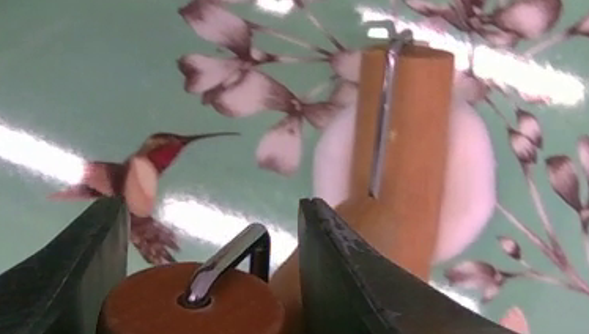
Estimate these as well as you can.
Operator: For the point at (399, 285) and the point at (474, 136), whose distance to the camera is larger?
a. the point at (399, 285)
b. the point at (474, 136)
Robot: b
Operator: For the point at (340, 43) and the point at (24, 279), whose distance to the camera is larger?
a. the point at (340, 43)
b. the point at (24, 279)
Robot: a
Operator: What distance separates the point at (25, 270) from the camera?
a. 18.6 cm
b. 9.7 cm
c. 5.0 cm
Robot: b
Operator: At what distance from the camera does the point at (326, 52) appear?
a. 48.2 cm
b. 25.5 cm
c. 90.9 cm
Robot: b
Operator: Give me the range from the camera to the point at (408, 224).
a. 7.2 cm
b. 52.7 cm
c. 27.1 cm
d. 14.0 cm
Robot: c
